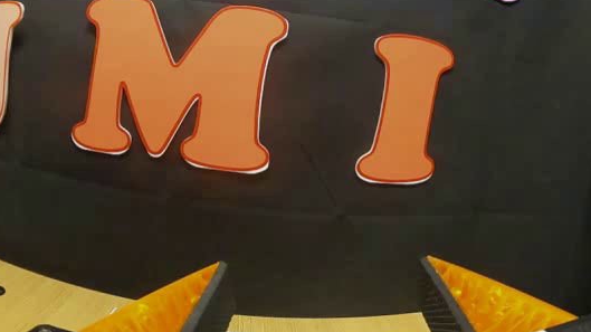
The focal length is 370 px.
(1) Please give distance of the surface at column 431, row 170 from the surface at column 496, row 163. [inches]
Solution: It's about 6.6 inches.
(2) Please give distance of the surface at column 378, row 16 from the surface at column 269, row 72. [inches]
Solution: It's about 9.3 inches.
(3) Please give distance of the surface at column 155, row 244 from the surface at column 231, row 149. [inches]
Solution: It's about 10.8 inches.
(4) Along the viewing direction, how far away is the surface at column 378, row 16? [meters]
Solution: I'd estimate 0.595 meters.
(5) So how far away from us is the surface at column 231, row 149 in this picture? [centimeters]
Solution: Somewhere near 61.9 centimeters.
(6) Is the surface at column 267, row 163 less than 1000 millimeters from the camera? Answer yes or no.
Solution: Yes.
